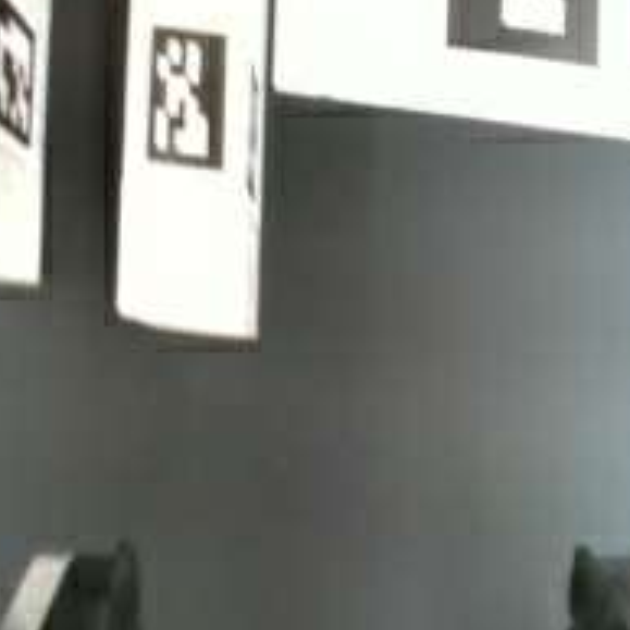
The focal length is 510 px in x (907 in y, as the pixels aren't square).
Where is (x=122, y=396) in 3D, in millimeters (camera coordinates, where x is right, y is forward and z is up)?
(-58, 156, -14)

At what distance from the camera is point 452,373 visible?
15.5 cm

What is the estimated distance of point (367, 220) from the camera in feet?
0.519

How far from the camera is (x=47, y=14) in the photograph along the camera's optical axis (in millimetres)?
162

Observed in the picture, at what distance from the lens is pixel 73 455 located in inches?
6.11

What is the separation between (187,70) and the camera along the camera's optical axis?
13.1 centimetres

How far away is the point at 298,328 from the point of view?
15.7cm

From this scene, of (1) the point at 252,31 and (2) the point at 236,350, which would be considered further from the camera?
(2) the point at 236,350

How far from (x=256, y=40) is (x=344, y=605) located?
94mm

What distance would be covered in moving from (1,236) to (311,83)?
91 mm

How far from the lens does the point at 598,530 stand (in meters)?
0.152

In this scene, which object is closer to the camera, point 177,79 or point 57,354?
point 177,79

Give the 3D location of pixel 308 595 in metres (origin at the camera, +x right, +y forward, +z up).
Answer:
(-0.002, 0.152, -0.047)

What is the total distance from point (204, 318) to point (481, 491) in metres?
0.086

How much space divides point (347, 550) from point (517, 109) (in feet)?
0.302

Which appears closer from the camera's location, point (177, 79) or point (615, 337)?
point (177, 79)

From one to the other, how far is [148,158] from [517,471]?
0.115 m

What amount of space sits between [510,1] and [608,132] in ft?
0.123

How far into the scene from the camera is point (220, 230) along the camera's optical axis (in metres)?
0.128

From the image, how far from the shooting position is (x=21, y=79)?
15.0 centimetres

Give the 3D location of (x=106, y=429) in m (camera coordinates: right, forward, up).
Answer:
(-0.063, 0.156, -0.019)
